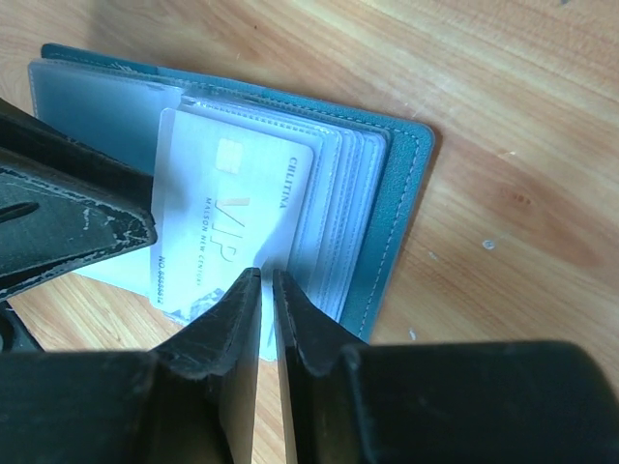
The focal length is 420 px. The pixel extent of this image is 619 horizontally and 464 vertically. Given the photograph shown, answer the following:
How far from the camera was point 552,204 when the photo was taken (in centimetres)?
11.7

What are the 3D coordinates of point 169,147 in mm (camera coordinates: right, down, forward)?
(-49, -30, 142)

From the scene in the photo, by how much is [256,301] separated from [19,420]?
97mm

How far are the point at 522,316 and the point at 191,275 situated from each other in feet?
0.367

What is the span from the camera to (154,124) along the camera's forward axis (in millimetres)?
146

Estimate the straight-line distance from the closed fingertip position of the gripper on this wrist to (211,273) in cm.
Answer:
1.9

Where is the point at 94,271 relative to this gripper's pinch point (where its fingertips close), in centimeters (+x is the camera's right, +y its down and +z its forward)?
(-7.5, 0.0, 2.6)

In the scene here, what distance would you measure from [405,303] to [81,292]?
20.1 centimetres

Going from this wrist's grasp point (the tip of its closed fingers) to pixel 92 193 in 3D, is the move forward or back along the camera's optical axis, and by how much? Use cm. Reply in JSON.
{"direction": "back", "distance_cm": 2.7}

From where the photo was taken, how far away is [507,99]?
11.6 cm

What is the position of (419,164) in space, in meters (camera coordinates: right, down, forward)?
(0.033, -0.020, 0.128)

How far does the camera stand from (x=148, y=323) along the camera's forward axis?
21.7 cm

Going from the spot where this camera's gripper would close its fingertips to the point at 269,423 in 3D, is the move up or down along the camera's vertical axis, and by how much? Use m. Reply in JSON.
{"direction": "down", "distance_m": 0.070}

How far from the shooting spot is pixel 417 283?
140mm

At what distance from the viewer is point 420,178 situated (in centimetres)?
12.9

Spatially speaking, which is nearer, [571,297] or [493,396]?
[493,396]

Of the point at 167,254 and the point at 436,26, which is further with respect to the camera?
the point at 167,254

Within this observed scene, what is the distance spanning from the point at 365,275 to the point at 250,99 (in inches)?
2.89

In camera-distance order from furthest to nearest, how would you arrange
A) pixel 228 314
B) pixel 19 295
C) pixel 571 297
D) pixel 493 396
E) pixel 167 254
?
pixel 19 295
pixel 167 254
pixel 571 297
pixel 228 314
pixel 493 396

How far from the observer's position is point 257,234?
0.473ft

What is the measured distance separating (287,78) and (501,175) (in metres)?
0.077

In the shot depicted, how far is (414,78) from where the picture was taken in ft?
0.414

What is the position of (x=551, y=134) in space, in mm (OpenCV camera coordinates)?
(63, -25, 113)

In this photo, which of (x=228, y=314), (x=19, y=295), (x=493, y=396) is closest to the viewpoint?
(x=493, y=396)

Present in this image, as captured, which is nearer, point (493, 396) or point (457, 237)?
point (493, 396)

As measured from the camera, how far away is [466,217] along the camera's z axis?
12.8 centimetres

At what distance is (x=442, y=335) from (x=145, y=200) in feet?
0.373
